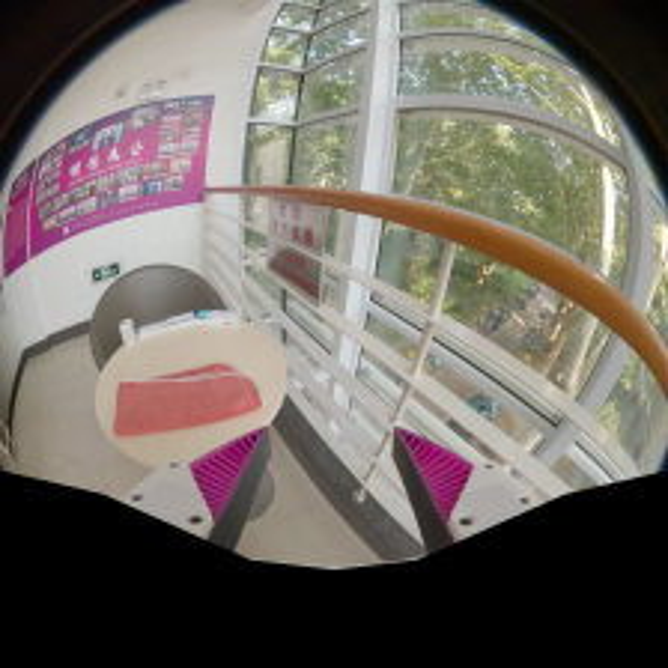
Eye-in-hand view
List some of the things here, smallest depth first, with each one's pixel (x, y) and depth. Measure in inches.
1. red folded towel: [213, 392]; 21.8 in
2. white metal railing: [365, 466]; 36.1 in
3. gray round chair: [144, 296]; 45.7 in

